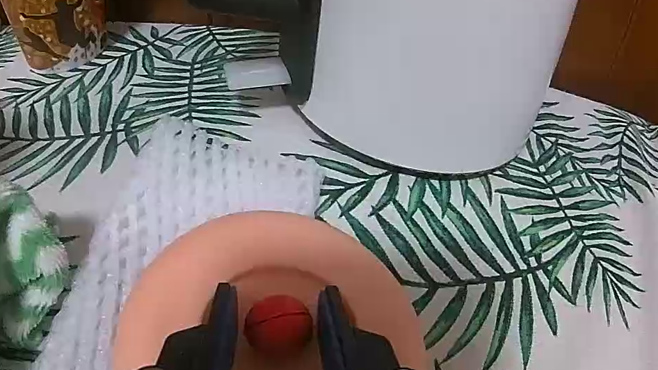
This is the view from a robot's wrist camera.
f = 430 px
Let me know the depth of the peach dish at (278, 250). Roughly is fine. 0.13 meters.
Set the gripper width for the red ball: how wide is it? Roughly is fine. Just about 0.02 meters.
